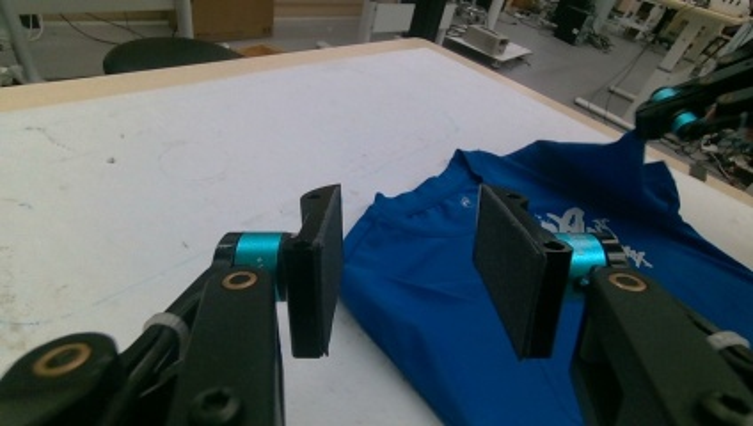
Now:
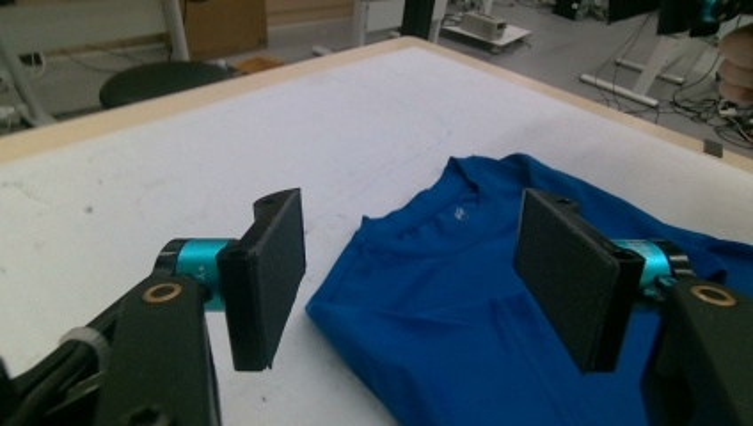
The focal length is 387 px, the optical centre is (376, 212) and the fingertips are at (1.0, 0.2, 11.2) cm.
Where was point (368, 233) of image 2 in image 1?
[381, 208]
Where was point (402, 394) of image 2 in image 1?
[411, 350]
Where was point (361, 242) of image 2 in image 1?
[374, 215]
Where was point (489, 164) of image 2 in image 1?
[492, 159]
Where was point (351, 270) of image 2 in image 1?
[364, 240]
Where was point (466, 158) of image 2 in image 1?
[471, 152]
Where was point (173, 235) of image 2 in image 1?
[193, 192]
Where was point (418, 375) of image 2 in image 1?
[426, 334]
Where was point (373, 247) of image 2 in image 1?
[385, 222]
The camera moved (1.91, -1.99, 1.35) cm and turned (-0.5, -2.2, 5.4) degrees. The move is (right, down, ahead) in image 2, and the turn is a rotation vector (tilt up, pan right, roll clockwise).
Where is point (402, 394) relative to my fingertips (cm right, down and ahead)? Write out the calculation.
In image 1: (411, 350)
Lens distortion: small
Without the rotation = (411, 350) rotated by (0.5, 2.2, -5.4) degrees = (439, 342)
Parallax in y = 342 - 394 = -52 px
Pixels from centre = 342 - 212 = 130 px
Depth = (focal length * move down - pixels from centre * move ahead) / parallax = (387 * (-1.99) - 130 * 1.35) / (-52) = (-770.13 - 175.5) / (-52) = -945.63 / (-52) = 18.2 cm
Right of the camera = (x - centre x) * depth / focal length = (402 - 376) * 18.2 / 387 = 1.2 cm
Down from the camera = (y - centre y) * depth / focal length = (394 - 212) * 18.2 / 387 = 8.6 cm
Offset = (right, down, depth) - fingertips = (1.2, 8.6, 18.2) - (1.0, 0.2, 11.2) = (0.2, 8.4, 7.0) cm
Between the fingers? no
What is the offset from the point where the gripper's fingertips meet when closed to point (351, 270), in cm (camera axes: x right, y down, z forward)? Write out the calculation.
In image 1: (364, 240)
Lens distortion: small
Without the rotation = (364, 240) rotated by (0.5, 2.2, -5.4) degrees = (381, 237)
Parallax in y = 237 - 270 = -33 px
Pixels from centre = 237 - 212 = 25 px
Depth = (focal length * move down - pixels from centre * move ahead) / parallax = (387 * (-1.99) - 25 * 1.35) / (-33) = (-770.13 - 33.75) / (-33) = -803.88 / (-33) = 24.4 cm
Right of the camera = (x - centre x) * depth / focal length = (351 - 376) * 24.4 / 387 = -1.6 cm
Down from the camera = (y - centre y) * depth / focal length = (270 - 212) * 24.4 / 387 = 3.7 cm
Offset = (right, down, depth) - fingertips = (-1.6, 3.7, 24.4) - (1.0, 0.2, 11.2) = (-2.6, 3.5, 13.2) cm
Between the fingers? no
